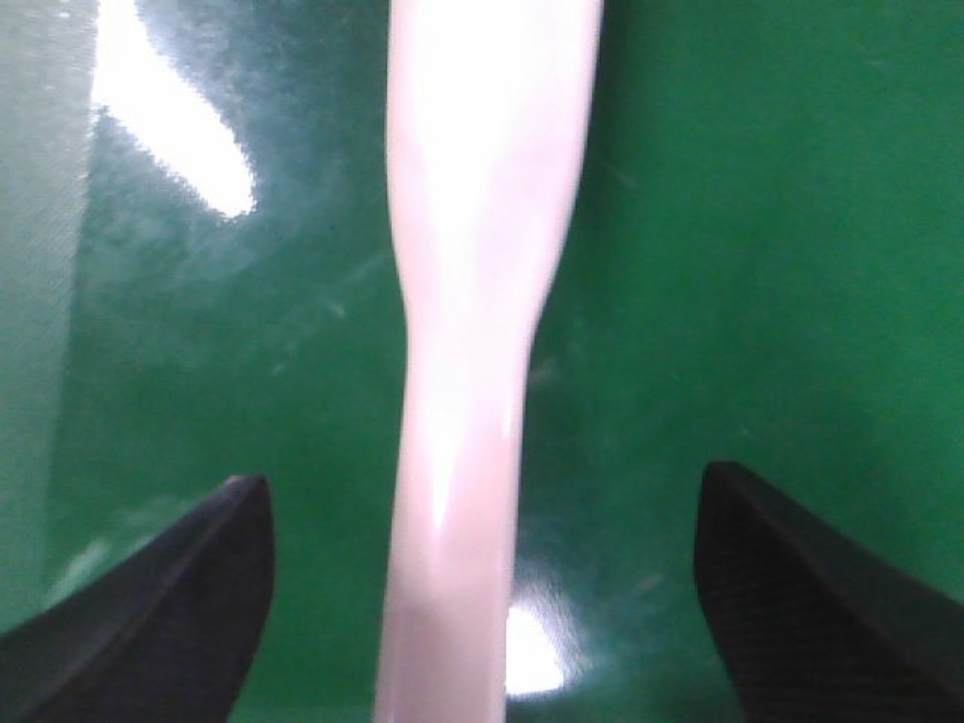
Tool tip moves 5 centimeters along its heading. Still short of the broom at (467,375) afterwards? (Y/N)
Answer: N.
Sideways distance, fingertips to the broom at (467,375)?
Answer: 0.3 centimeters to the left.
